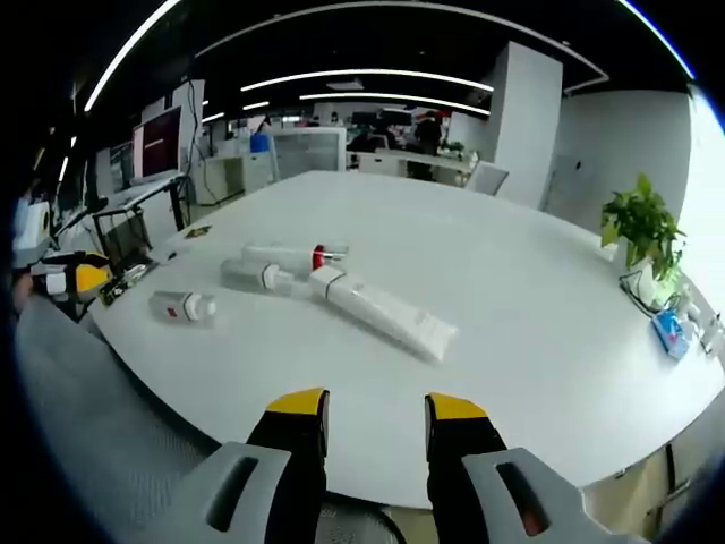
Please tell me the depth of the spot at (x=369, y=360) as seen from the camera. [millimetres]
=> It's about 229 millimetres away.
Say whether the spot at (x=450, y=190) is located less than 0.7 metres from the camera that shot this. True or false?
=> false
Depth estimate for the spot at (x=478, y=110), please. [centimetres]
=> Roughly 397.7 centimetres.
